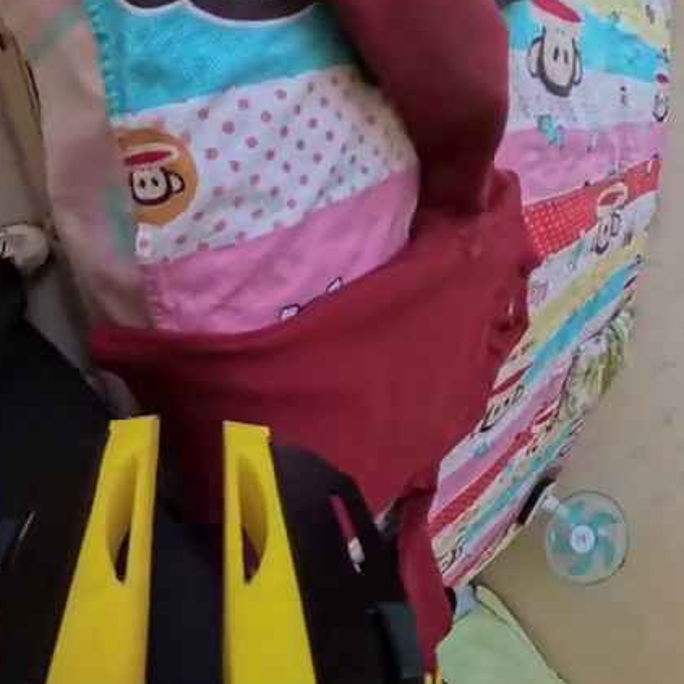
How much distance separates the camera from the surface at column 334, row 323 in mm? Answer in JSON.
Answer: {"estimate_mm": 449}
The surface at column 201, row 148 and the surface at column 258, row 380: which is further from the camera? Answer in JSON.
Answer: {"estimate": "surface at column 258, row 380"}
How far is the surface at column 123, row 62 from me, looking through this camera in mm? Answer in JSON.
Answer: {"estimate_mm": 255}
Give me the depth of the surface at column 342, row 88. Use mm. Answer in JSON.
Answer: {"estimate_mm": 366}
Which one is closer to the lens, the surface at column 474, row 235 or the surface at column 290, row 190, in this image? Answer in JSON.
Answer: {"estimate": "surface at column 290, row 190"}
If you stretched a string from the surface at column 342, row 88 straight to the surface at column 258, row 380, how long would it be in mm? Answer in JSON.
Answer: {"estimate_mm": 264}
